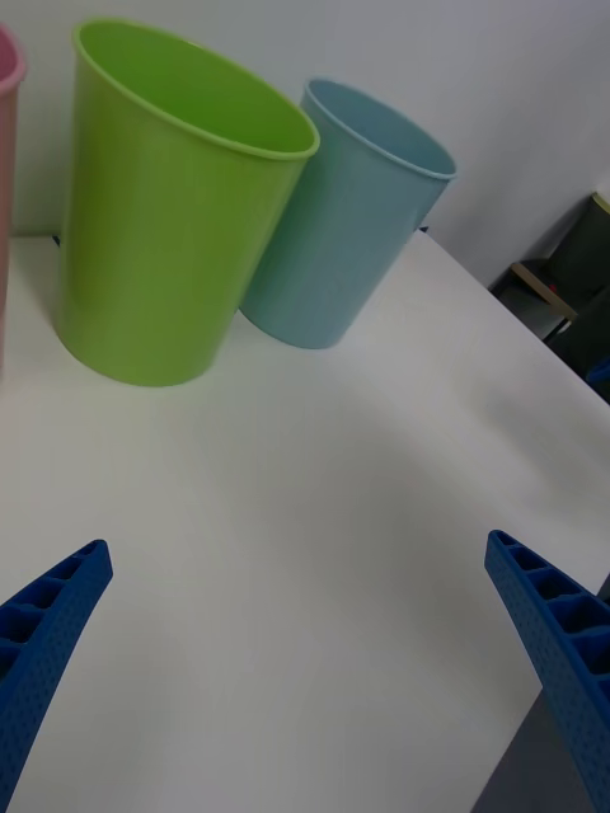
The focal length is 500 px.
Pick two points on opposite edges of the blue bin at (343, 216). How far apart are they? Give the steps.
True span ≈ 26.4 cm
Edges: (316, 349), (388, 106)
Span in the image = sqrt((388 - 316)^2 + (349 - 106)^2) = 253 px
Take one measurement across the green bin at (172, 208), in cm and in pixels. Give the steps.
True span ≈ 26.3 cm
Edges: (67, 349), (214, 53)
Span in the image = sqrt((214 - 67)^2 + (349 - 53)^2) = 330 px
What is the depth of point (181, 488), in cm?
39.1
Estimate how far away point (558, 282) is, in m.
1.500
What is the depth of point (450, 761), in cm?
33.9
